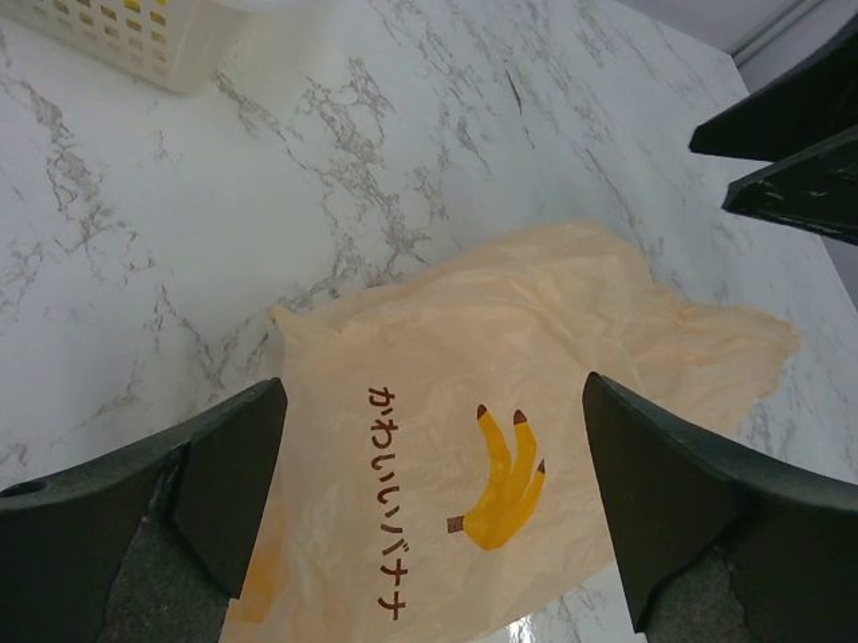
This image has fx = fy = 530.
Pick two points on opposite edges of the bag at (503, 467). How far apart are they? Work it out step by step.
Physical size ≈ 16.4 cm
Edges: (440, 266), (546, 601)
Size in pixels = √((546 − 440)² + (601 − 266)²) = 351 px
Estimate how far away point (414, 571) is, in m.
0.185
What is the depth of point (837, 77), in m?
0.268
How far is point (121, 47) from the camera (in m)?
0.256
